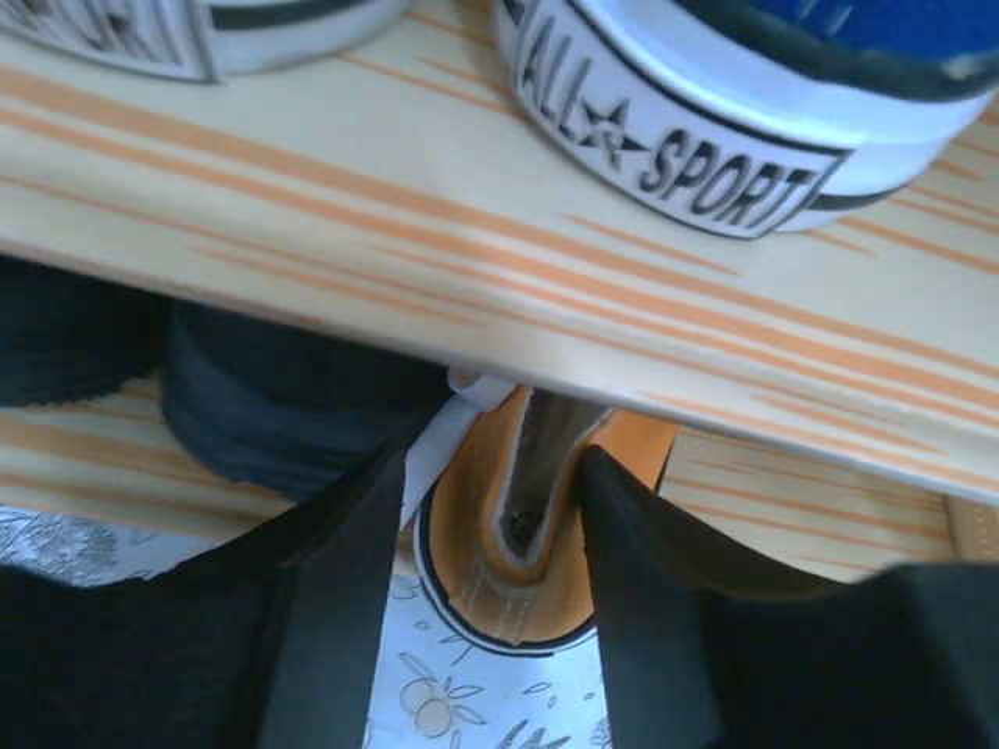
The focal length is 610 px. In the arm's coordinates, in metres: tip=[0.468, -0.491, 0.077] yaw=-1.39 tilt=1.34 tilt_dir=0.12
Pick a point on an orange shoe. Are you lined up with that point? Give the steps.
Orange shoe: at (497, 550)
Going straight down, the gripper lands at: (488, 458)
Offset right in the picture ≈ 0.001 m
Offset up in the picture ≈ -0.023 m
Picture right, in the arm's axes = (cos(yaw), sin(yaw)) = (cos(-1.39), sin(-1.39)) = (0.180, -0.984)
Picture up, in the arm's axes = (-sin(yaw), cos(yaw)) = (0.984, 0.180)
Move = offset right · picture right + offset up · picture up = 0.001 · (0.180, -0.984) + (-0.023) · (0.984, 0.180) = (-0.022, -0.005) m
Target = tip + move = (0.468, -0.491) + (-0.022, -0.005) = (0.446, -0.496) m
Distance to move = √((-0.022)² + (-0.005)²) = 0.023 m
Lined up (within 0.02 m)? 0.023 ≥ 0.02, so no
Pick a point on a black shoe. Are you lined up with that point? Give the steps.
Black shoe: at (278, 406)
Going straight down, the gripper lands at: (488, 458)
Offset right in the picture ≈ -0.049 m
Offset up in the picture ≈ 0.004 m
Picture right, in the arm's axes = (cos(yaw), sin(yaw)) = (cos(-1.39), sin(-1.39)) = (0.180, -0.984)
Picture up, in the arm's axes = (-sin(yaw), cos(yaw)) = (0.984, 0.180)
Move = offset right · picture right + offset up · picture up = -0.049 · (0.180, -0.984) + 0.004 · (0.984, 0.180) = (-0.005, 0.049) m
Target = tip + move = (0.468, -0.491) + (-0.005, 0.049) = (0.463, -0.442) m
Distance to move = √((-0.005)² + 0.049²) = 0.049 m
Lined up (within 0.02 m)? 0.049 ≥ 0.02, so no
